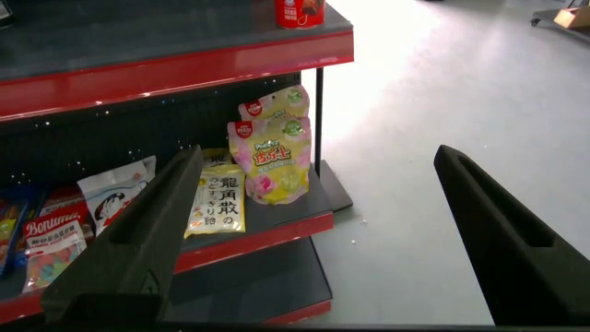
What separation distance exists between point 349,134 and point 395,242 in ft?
2.23

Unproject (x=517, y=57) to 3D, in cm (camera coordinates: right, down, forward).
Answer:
(165.7, -78.9, 221.8)

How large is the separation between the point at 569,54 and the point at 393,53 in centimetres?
130.5

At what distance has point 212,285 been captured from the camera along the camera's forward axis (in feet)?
3.56

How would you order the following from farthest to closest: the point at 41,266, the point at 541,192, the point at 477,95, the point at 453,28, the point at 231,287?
1. the point at 453,28
2. the point at 477,95
3. the point at 541,192
4. the point at 231,287
5. the point at 41,266

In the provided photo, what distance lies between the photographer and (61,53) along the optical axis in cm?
36.9

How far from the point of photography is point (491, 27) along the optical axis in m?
2.55

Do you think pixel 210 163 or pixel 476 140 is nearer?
pixel 210 163

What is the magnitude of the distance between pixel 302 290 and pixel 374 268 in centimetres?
31.6

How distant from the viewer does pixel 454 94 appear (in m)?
1.95

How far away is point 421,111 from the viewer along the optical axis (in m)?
1.85

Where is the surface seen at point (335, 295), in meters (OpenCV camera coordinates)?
(0.155, 0.495, 1.133)

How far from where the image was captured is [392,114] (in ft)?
5.99

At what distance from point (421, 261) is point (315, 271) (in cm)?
44.5

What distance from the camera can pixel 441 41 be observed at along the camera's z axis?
237.8 centimetres

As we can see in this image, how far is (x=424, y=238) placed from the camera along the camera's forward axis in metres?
1.28

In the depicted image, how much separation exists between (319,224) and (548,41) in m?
2.75

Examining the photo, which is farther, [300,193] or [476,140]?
[476,140]

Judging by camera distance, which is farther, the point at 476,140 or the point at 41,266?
the point at 476,140

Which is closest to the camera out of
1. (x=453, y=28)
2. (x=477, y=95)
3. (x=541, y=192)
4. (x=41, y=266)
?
(x=41, y=266)

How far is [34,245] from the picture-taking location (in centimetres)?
62.5

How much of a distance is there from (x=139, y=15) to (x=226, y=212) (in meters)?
0.44

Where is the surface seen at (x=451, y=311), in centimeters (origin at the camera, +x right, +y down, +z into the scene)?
(57.2, 53.5, 108.7)
